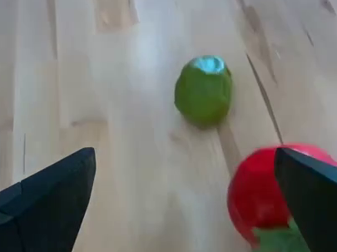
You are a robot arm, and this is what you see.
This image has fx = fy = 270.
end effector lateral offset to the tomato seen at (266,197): Right by 4 cm.
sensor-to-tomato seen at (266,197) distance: 14 cm.
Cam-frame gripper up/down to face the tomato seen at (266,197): Down.
